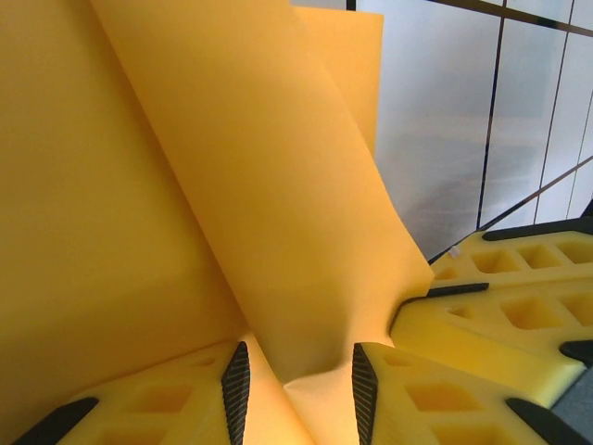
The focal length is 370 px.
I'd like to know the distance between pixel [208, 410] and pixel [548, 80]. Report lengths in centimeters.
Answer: 25.0cm
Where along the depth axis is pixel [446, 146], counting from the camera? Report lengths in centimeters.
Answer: 14.6cm
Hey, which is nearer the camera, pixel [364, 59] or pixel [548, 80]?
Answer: Pixel [364, 59]
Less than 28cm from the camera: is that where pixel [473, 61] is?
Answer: Yes
